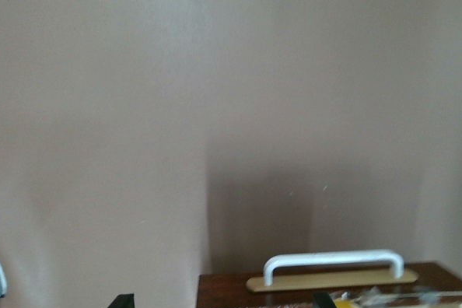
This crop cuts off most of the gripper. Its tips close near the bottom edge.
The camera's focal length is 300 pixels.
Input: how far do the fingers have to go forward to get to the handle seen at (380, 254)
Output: 18 cm
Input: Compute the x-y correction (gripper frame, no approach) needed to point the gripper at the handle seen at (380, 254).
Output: 17 cm right / 4 cm down
